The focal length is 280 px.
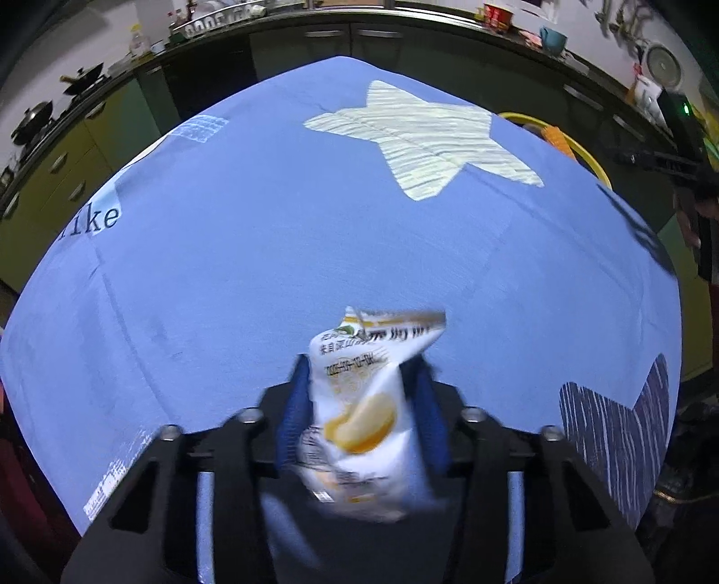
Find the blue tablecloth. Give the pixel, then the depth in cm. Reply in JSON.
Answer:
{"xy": [251, 252], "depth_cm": 15.6}

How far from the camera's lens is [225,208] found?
17.3cm

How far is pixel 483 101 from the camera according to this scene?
1.959 feet

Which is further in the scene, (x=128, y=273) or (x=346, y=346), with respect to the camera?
(x=128, y=273)

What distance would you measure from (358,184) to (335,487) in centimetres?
17.5

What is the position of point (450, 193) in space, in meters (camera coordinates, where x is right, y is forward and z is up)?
(0.066, 0.178, 0.072)

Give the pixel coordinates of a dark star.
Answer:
(615, 440)

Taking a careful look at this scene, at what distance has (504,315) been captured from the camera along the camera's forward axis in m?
0.136

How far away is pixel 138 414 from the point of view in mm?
109

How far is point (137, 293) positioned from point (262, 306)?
0.098m

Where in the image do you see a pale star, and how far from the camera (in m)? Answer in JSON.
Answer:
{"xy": [427, 139], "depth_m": 0.211}

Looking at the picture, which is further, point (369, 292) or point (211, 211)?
point (211, 211)

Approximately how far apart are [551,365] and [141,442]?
23.2cm

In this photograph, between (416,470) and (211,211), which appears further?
(211,211)

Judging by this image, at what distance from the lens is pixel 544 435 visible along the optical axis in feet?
0.206

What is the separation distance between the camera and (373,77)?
10.71 inches

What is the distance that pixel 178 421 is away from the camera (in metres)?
0.110

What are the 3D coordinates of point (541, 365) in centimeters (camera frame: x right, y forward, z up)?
(10.0, 12.3, -3.8)

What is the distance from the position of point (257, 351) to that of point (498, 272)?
14.0cm

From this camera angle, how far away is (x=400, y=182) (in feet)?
0.598

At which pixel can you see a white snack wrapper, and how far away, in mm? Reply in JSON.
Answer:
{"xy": [364, 404], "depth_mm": 87}
